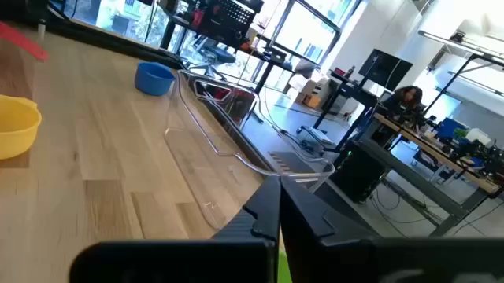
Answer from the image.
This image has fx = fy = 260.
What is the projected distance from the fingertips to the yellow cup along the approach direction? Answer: approximately 6.6 inches
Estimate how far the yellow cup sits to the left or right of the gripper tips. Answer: 10.5 inches left
